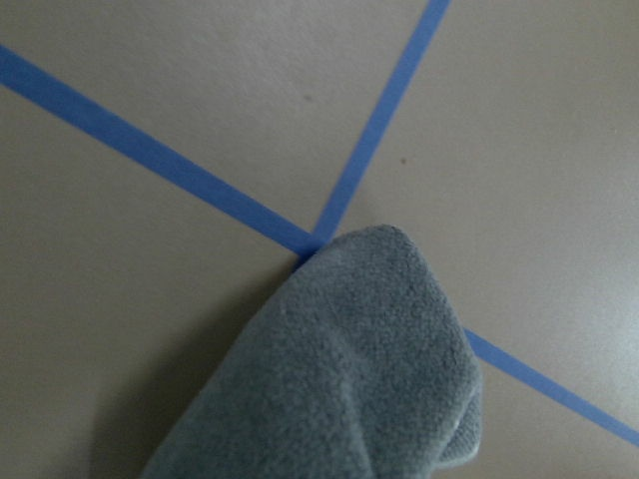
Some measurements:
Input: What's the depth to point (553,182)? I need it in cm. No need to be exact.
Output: 27 centimetres
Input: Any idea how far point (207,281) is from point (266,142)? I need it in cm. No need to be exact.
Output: 6 centimetres
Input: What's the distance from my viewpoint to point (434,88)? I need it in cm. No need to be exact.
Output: 22 centimetres
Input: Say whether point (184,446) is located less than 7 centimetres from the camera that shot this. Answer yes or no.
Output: no
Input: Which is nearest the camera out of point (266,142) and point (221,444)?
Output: point (221,444)
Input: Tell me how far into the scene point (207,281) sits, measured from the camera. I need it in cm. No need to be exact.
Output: 17 centimetres
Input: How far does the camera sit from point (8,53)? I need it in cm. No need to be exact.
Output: 14 centimetres
